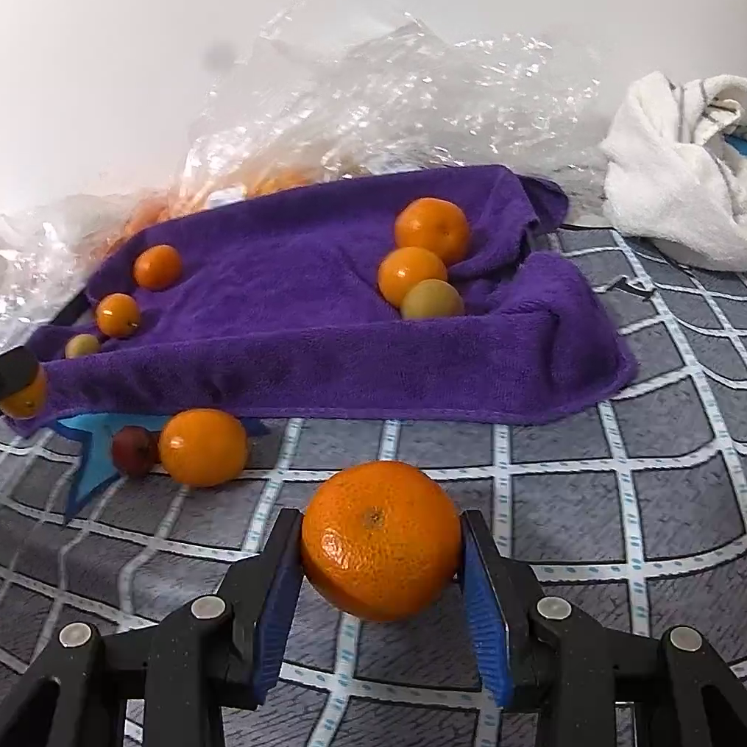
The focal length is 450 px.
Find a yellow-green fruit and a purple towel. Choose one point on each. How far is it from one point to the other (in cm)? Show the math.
Yellow-green fruit: at (435, 299), depth ≈ 19.3 cm
Purple towel: at (528, 359), depth ≈ 15.6 cm
Difference in the image plane ≈ 4.2 cm
Depth difference = 19.3 - 15.6 = 3.7 cm
Total distance = √(difference in the image plane² + depth difference²) = √(4.2² + 3.7²) = 5.6 cm
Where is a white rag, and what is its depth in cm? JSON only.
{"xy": [680, 189], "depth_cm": 19.3}
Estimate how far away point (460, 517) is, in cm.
11.6
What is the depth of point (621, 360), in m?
0.170
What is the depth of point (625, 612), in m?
0.106
